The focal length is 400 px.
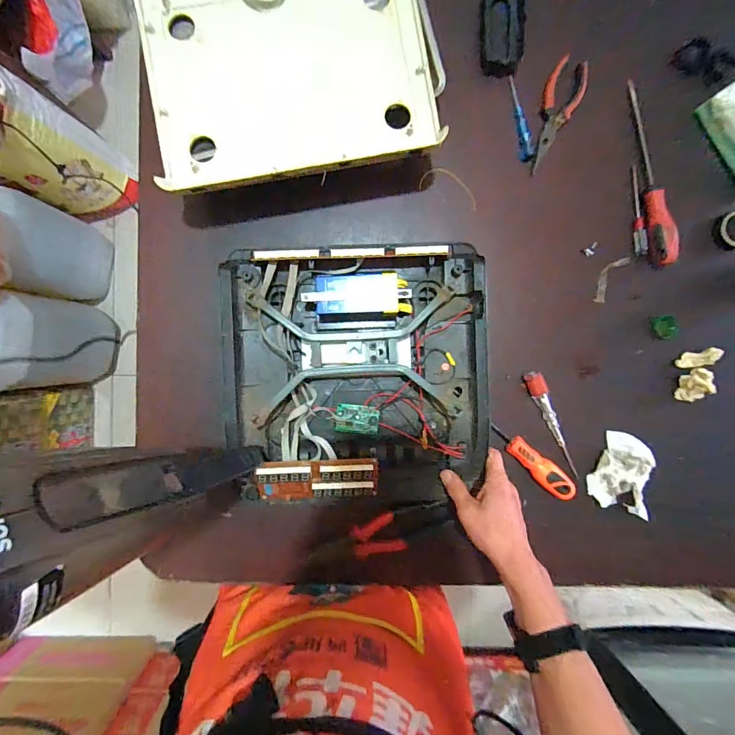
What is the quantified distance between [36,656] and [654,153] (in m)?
1.878

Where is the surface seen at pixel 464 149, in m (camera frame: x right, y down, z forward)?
(0.134, -0.300, 0.551)

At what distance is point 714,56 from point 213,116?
25.93 inches

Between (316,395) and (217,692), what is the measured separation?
324mm

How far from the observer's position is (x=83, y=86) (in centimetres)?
124.0

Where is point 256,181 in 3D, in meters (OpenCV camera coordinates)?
(-0.128, -0.214, 0.462)

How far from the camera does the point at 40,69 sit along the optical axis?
102.0 cm

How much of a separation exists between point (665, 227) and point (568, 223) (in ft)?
0.404

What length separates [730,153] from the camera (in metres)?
0.535

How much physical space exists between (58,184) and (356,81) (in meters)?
0.966

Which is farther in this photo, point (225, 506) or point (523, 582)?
point (225, 506)

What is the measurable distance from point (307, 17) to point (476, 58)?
22.7 centimetres

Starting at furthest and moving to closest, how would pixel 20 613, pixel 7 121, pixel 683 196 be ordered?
1. pixel 7 121
2. pixel 683 196
3. pixel 20 613

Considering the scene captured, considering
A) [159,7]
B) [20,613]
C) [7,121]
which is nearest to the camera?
[20,613]

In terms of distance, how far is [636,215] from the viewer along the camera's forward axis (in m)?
0.549

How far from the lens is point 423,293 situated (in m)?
0.531

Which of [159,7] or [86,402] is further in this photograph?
[86,402]

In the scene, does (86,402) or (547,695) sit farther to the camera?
(86,402)

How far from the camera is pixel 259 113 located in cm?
50.5

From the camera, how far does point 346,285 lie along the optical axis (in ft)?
1.602

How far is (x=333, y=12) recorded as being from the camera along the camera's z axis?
1.662ft

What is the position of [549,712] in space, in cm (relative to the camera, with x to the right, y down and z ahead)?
(16.8, 31.8, 36.9)

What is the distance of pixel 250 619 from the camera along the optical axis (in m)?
0.485
